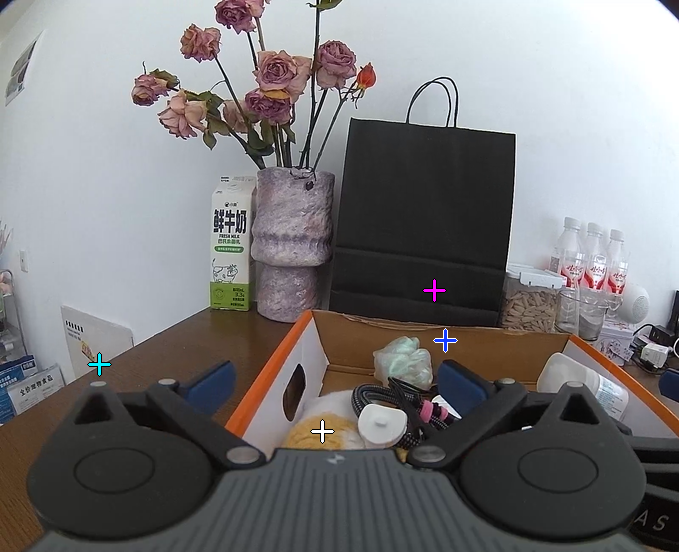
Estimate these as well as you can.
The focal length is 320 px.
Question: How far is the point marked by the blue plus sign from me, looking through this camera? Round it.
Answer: Approximately 33 centimetres.

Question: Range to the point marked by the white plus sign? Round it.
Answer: Approximately 17 centimetres.

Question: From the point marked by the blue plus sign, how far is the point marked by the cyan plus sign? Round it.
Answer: Approximately 103 centimetres.

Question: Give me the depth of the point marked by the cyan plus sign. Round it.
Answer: Approximately 80 centimetres.

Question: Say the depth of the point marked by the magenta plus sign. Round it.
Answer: Approximately 45 centimetres.

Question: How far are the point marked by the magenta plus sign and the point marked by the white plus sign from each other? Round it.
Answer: Approximately 32 centimetres.

